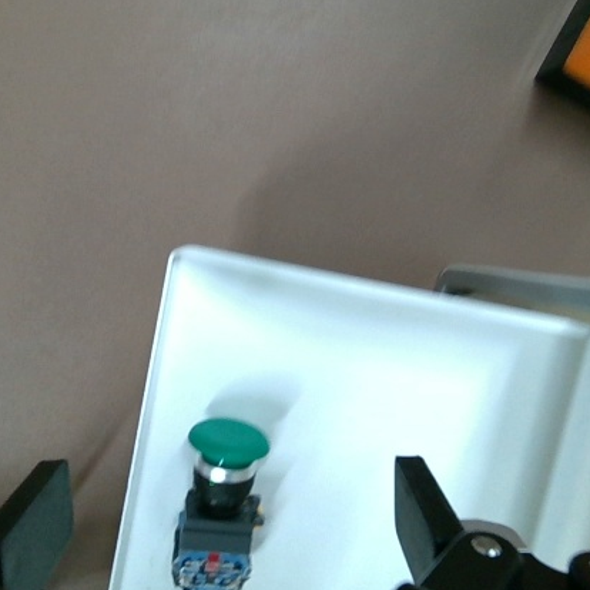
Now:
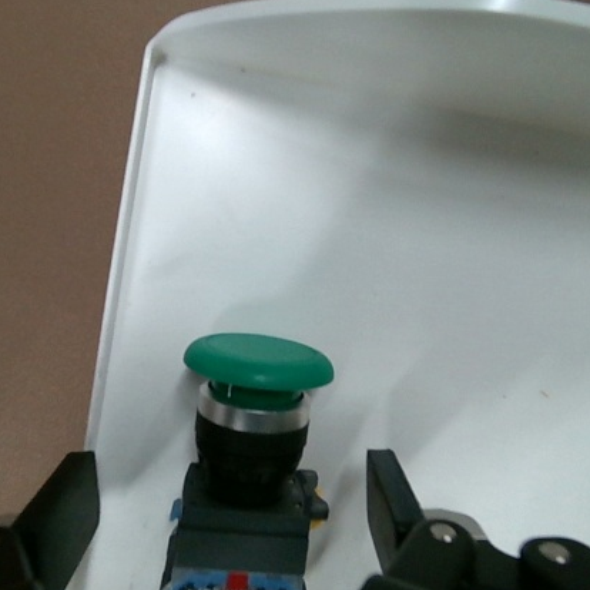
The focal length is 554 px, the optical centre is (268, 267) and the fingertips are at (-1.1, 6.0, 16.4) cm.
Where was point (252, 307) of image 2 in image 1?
[227, 401]
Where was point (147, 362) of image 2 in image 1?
[165, 432]
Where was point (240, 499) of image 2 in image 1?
[216, 514]
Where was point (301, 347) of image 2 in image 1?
[253, 431]
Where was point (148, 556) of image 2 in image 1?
[163, 542]
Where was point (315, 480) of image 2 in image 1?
[259, 502]
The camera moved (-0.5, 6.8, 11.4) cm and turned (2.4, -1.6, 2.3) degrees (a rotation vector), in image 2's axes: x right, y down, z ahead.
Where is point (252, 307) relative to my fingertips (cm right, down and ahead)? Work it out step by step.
In image 1: (227, 401)
Lens distortion: small
Corrected for the turn = (227, 401) rotated by (-2.4, 1.6, -2.3) degrees = (248, 427)
Shift in y = 427 - 307 = 120 px
Pixels from centre = 427 - 267 = 160 px
Depth = (focal length · move down - pixels from centre · move ahead) / shift = (554 · 6.8 - 160 · 11.4) / 120 = (3767.2 - 1824) / 120 = 1943.2 / 120 = 16.2 cm
Right of the camera = (x - centre x) · depth / focal length = (252 - 268) · 16.2 / 554 = -0.5 cm
Down from the camera = (y - centre y) · depth / focal length = (307 - 267) · 16.2 / 554 = 1.2 cm
Offset = (right, down, depth) - fingertips = (-0.5, 1.2, 16.2) - (-1.1, 6.0, 16.4) = (0.6, -4.8, -0.2) cm
Would the fingertips close on that exact spot? no
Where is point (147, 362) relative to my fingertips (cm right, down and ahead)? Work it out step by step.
In image 1: (165, 432)
Lens distortion: small
Corrected for the turn = (165, 432) rotated by (-2.4, 1.6, -2.3) degrees = (187, 461)
Shift in y = 461 - 362 = 99 px
Pixels from centre = 461 - 267 = 194 px
Depth = (focal length · move down - pixels from centre · move ahead) / shift = (554 · 6.8 - 194 · 11.4) / 99 = (3767.2 - 2211.6) / 99 = 1555.6 / 99 = 15.7 cm
Right of the camera = (x - centre x) · depth / focal length = (147 - 268) · 15.7 / 554 = -3.4 cm
Down from the camera = (y - centre y) · depth / focal length = (362 - 267) · 15.7 / 554 = 2.7 cm
Offset = (right, down, depth) - fingertips = (-3.4, 2.7, 15.7) - (-1.1, 6.0, 16.4) = (-2.3, -3.3, -0.7) cm
Would the fingertips close on that exact spot? no
